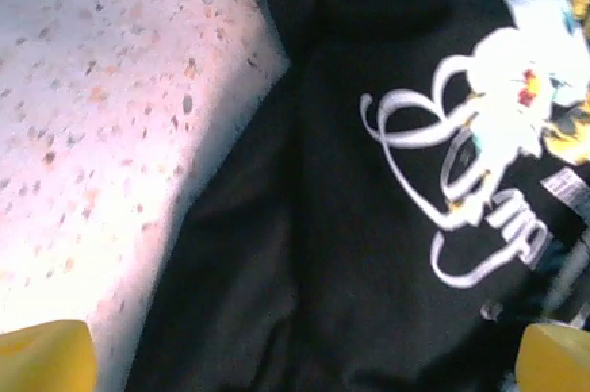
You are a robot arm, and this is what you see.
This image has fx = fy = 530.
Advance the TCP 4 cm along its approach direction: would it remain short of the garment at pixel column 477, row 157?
Yes
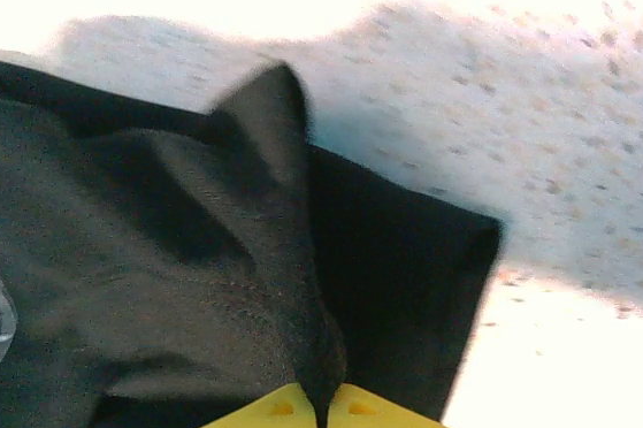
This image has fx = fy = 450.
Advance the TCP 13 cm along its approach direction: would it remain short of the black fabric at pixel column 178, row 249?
No
